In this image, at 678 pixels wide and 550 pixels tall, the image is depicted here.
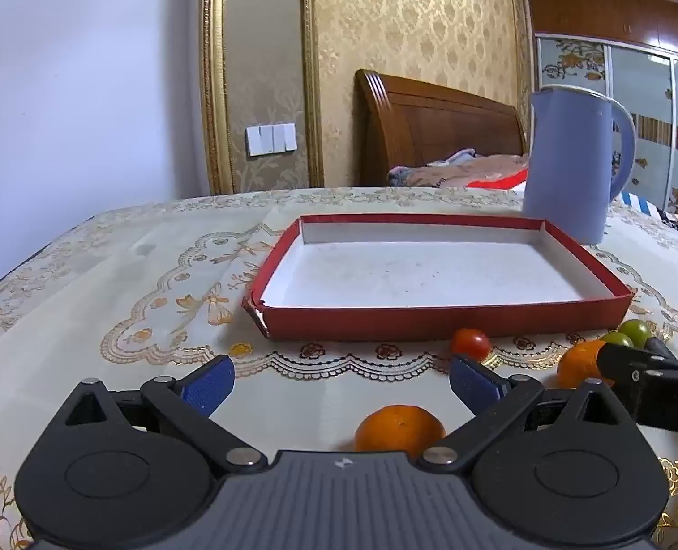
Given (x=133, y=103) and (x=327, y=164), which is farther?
(x=327, y=164)

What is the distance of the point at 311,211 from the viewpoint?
53.1cm

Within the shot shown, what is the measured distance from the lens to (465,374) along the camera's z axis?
0.119 metres

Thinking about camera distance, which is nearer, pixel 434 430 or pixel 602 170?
pixel 434 430

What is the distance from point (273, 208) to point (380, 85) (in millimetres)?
961

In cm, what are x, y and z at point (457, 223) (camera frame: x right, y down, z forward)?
(14.4, -6.2, 38.6)

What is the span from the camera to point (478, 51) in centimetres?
172.4

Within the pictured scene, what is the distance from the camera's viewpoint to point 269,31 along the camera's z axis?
2.722 ft

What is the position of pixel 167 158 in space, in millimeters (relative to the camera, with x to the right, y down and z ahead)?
(-508, -345, 857)

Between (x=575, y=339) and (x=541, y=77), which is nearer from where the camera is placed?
(x=575, y=339)

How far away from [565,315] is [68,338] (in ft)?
1.420

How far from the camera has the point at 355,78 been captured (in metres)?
1.169

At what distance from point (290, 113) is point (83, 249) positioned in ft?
2.551

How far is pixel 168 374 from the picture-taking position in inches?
8.05

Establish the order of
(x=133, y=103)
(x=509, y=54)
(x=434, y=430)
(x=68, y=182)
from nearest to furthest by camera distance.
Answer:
(x=434, y=430), (x=68, y=182), (x=133, y=103), (x=509, y=54)

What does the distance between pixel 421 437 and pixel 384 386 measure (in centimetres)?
7.1

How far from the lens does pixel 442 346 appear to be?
23.1cm

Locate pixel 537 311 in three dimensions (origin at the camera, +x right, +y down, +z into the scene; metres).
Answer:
(0.145, 0.027, 0.215)

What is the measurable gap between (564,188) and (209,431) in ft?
1.674

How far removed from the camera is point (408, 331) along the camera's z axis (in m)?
0.228

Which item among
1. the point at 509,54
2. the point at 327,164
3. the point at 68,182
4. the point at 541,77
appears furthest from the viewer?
the point at 541,77

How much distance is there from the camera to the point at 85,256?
0.416m

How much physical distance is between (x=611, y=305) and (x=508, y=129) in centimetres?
239.4
